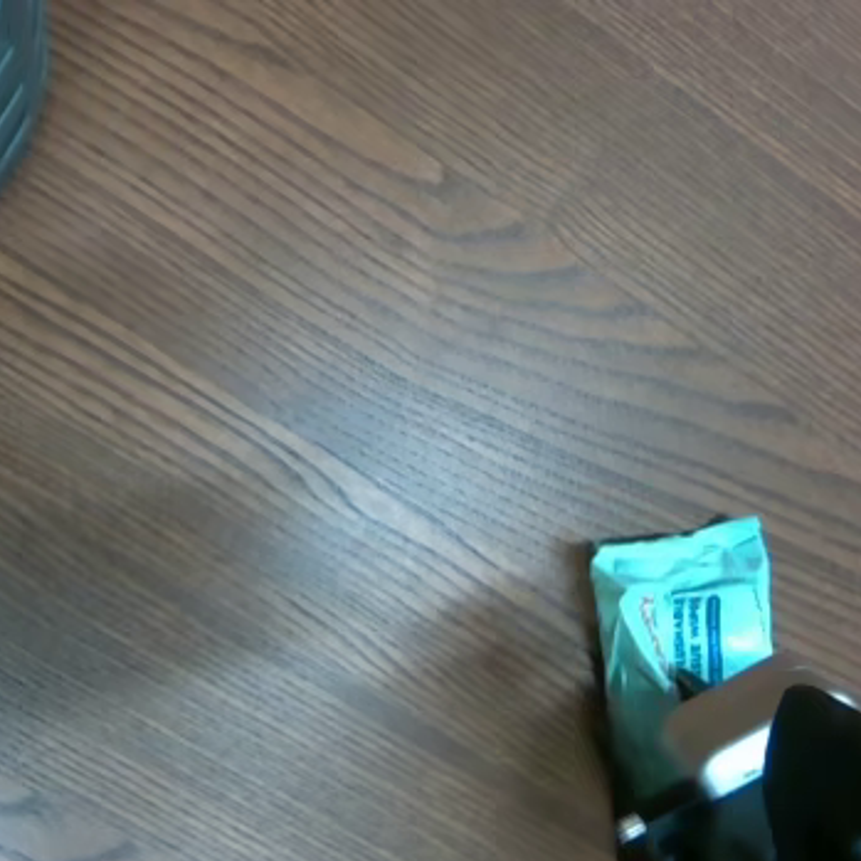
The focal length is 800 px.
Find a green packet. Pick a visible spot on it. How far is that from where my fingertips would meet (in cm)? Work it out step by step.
Where the fingertips would meet: at (334, 730), depth ≈ 9.5 cm
Green packet: at (679, 583), depth ≈ 31.6 cm
Forward = object depth - fingertip depth = 31.6 - 9.5 = 22.1 cm
Right of the fingertips ≈ 13.5 cm
Down from the fingertips ≈ 2.0 cm
Straight-line distance = sqrt(forward^2 + right^2 + down^2) = sqrt(22.1^2 + 13.5^2 + 2.0^2) = 26.0 cm
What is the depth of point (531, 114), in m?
0.32
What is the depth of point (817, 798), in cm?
7.9
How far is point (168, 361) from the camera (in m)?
0.30
